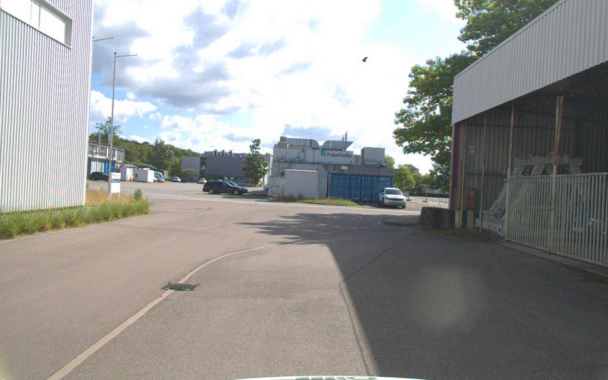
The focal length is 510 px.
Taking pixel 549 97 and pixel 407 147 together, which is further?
pixel 407 147

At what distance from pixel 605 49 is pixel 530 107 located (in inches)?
417

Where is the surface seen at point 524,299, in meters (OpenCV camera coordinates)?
(3.04, 1.52, 7.23)

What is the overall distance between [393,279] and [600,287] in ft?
10.8

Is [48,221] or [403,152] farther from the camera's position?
[403,152]

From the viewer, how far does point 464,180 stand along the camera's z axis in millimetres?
19367

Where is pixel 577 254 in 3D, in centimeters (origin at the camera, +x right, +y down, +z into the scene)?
(584, 141, 1112)

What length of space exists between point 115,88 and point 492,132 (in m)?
21.4

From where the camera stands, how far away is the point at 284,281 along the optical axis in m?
8.19

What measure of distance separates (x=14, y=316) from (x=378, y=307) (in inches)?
166

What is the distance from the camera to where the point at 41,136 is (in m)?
16.7

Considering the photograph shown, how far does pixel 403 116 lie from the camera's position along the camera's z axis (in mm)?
30280

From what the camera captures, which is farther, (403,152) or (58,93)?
(403,152)

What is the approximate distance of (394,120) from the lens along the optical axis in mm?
30731

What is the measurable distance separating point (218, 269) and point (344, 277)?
244cm

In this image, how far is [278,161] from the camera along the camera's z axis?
5476 cm

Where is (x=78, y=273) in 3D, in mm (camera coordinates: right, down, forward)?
(-3674, 1312, 8145)

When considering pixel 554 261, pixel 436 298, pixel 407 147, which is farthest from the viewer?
pixel 407 147

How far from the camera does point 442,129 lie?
28.2 meters

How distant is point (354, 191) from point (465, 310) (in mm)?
42133

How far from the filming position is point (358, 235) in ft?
53.5

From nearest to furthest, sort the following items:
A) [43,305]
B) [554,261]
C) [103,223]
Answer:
[43,305]
[554,261]
[103,223]

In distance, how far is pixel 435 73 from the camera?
2961 centimetres
